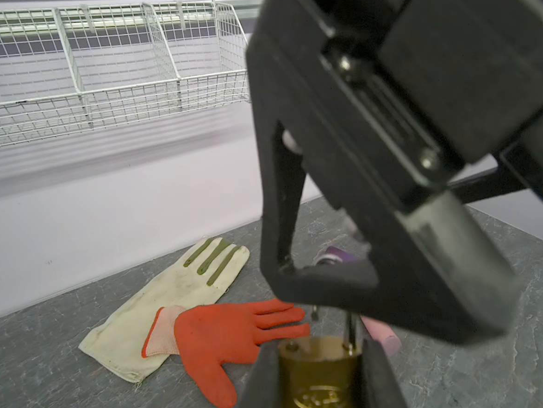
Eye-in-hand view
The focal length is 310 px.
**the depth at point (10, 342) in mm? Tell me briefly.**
The z-distance from the camera to point (10, 342) is 514 mm.

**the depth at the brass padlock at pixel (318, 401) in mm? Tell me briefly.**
The z-distance from the camera to the brass padlock at pixel (318, 401) is 73 mm.

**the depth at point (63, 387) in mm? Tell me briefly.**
The z-distance from the camera to point (63, 387) is 433 mm.

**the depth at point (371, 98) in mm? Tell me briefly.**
The z-distance from the camera to point (371, 98) is 49 mm.

